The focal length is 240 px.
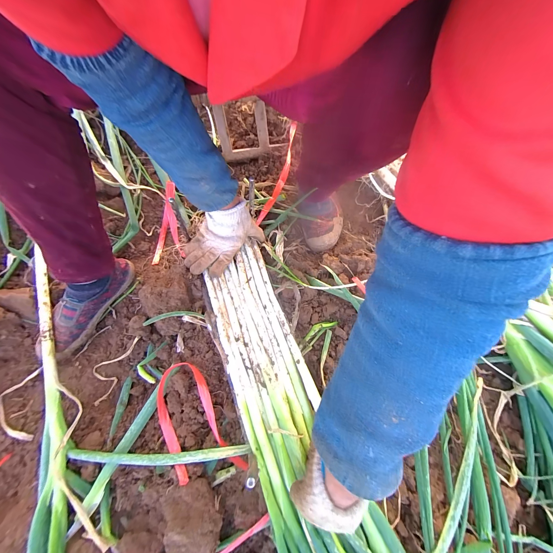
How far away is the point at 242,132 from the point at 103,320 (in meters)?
0.58

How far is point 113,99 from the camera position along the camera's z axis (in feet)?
0.79

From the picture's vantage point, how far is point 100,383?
1.541 feet

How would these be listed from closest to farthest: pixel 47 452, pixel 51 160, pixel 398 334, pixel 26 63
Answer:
pixel 398 334 → pixel 26 63 → pixel 51 160 → pixel 47 452

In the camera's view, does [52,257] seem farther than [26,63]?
Yes

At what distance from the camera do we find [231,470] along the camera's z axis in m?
0.39

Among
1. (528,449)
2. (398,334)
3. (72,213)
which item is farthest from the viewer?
(528,449)

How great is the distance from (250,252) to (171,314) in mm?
198

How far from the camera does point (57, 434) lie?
1.274 ft

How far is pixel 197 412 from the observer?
407mm

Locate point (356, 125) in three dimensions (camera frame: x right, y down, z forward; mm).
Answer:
(71, -134, 208)

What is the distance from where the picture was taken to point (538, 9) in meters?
0.08

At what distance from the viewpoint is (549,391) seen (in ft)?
1.30

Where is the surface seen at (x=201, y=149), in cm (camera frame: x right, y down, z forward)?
(-10.9, -18.6, 34.3)

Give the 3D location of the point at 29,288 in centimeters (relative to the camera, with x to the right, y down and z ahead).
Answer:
(-48.4, 2.3, 46.2)

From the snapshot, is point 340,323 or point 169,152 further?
point 340,323

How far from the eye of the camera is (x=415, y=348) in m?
0.16

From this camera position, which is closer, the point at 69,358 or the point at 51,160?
the point at 51,160

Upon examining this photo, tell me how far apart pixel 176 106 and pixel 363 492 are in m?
0.45

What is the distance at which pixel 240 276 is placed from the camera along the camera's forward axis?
49.2 cm

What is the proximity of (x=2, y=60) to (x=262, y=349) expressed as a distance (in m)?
0.44

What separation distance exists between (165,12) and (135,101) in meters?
0.14

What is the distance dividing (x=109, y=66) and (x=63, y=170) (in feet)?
0.54
